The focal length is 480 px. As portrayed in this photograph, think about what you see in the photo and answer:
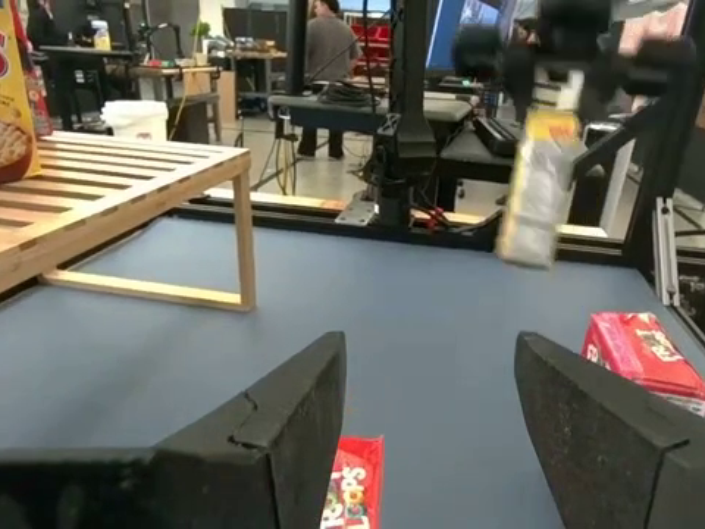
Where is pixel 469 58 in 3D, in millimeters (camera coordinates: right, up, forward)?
(100, 176, 400)

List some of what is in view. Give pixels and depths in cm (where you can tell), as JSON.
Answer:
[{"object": "person", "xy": [334, 36]}, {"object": "table", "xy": [429, 316], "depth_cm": 51.6}]

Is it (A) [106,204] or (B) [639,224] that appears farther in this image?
(B) [639,224]

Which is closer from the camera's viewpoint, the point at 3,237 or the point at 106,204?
the point at 3,237

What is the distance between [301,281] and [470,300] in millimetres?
203

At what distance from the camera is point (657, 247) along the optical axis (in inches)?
23.39

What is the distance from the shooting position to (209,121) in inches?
191.85

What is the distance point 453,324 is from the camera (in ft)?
1.64

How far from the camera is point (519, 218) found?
10.05 inches

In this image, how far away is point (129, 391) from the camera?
1.289 ft

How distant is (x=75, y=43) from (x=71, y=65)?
0.712ft

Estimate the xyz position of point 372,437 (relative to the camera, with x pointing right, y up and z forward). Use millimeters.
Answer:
(15, -128, 351)

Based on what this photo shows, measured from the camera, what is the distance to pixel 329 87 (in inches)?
46.87

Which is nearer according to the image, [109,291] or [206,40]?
[109,291]

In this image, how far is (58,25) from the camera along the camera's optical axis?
396.2cm

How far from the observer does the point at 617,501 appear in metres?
0.06

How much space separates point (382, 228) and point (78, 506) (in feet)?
2.25

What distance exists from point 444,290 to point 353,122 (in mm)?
647
